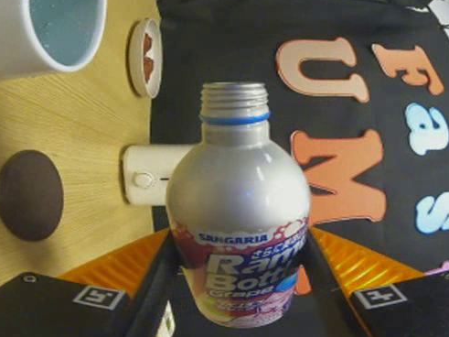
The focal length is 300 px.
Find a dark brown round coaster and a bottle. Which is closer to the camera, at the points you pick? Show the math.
Dark brown round coaster: pixel (27, 193), depth ≈ 19.8 cm
Bottle: pixel (239, 189), depth ≈ 10.5 cm
Comparison: 10.5 < 19.8
Closer: bottle
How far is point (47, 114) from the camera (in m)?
0.24
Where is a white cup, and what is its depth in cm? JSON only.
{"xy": [3, 19], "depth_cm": 5.1}
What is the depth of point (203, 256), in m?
0.11
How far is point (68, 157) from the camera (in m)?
0.29
